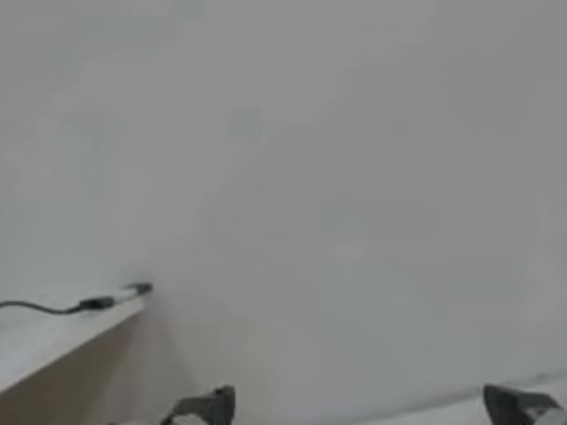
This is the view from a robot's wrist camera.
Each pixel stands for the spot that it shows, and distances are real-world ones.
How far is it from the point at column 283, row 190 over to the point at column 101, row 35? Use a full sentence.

The point at column 101, row 35 lies at a distance from the point at column 283, row 190 of about 0.274 m.

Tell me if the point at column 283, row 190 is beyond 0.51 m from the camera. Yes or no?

yes

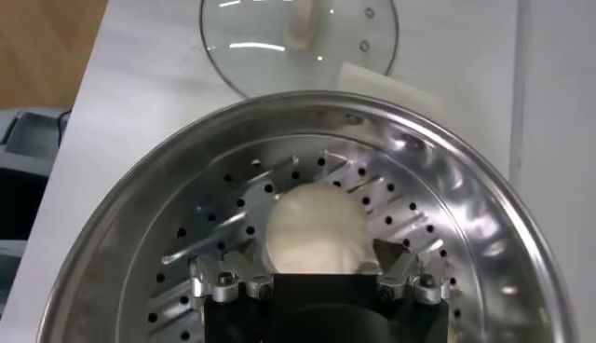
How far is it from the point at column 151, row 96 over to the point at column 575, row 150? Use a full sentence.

The point at column 575, row 150 lies at a distance from the point at column 151, row 96 of about 0.606 m.

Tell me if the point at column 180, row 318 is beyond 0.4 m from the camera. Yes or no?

no

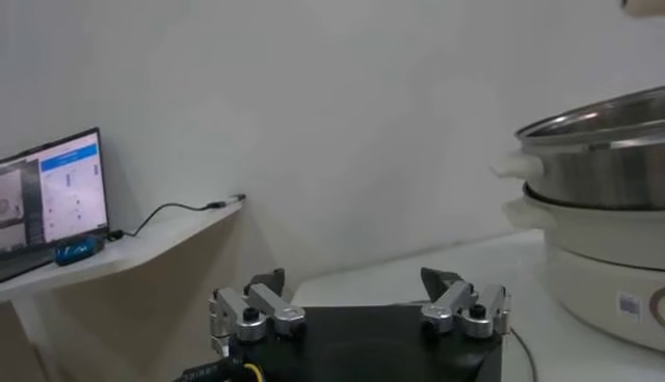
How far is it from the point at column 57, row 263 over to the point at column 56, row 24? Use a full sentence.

The point at column 56, row 24 lies at a distance from the point at column 57, row 263 of about 0.571 m.

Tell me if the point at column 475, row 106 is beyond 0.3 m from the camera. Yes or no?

yes

